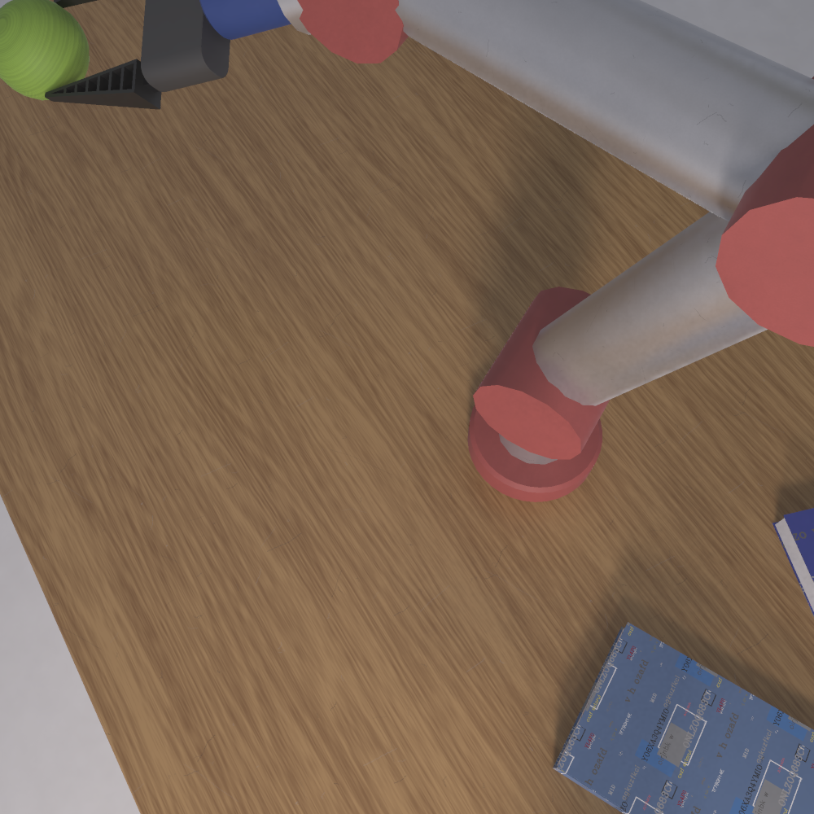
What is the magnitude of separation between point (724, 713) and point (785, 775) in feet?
0.207

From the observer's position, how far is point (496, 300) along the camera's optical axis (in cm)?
87.3

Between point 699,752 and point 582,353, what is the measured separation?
35.8 centimetres

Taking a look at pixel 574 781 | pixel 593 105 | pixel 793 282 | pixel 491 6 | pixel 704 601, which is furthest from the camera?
pixel 704 601

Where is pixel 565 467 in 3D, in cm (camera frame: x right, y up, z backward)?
(15.0, -5.7, -75.2)

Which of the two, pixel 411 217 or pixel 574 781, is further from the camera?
pixel 411 217

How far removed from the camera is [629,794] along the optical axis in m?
0.643

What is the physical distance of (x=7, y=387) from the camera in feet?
2.727

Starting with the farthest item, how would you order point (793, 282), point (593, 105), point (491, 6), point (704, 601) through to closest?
point (704, 601) > point (491, 6) > point (593, 105) > point (793, 282)

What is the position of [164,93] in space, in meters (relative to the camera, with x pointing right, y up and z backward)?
(-0.308, 0.399, -1.009)

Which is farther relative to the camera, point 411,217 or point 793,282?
point 411,217

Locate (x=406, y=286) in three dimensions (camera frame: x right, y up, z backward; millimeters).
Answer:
(0, 134, -882)

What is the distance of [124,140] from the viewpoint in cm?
97.6

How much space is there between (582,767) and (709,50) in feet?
1.768

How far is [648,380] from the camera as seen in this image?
0.555m

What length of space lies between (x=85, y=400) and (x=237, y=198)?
0.973ft

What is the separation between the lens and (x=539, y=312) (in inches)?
25.67

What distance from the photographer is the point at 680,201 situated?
0.930m

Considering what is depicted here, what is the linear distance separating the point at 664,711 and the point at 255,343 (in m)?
0.532

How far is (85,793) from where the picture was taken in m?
1.319

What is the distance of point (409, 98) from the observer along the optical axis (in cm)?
100.2

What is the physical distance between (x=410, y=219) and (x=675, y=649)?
21.21 inches
